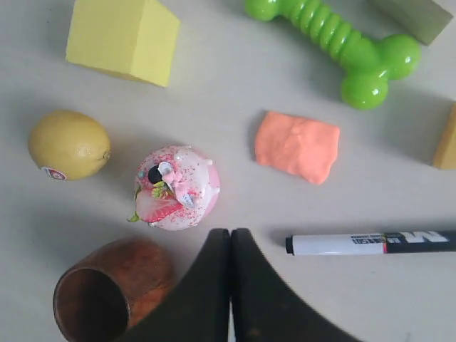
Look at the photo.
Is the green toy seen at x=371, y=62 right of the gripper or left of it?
Right.
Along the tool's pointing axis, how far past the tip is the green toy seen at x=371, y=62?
14.7 centimetres.
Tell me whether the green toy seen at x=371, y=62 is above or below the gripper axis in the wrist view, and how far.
5.0 centimetres up.
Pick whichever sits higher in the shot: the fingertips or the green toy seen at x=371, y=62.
The green toy seen at x=371, y=62.
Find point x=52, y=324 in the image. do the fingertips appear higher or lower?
Higher.
